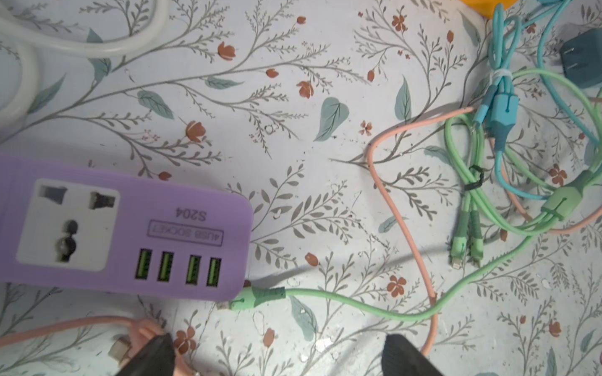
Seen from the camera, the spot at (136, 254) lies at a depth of 11.5 cm.
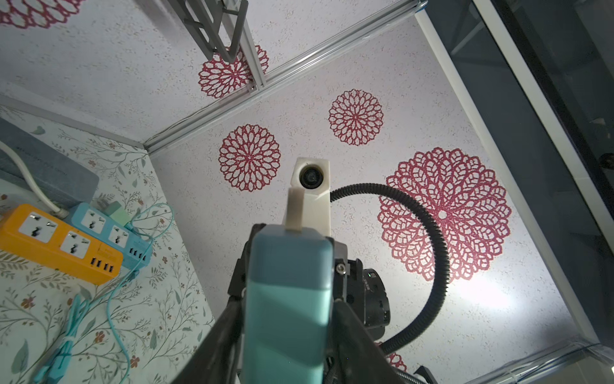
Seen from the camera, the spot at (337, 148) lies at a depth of 67.6 cm.
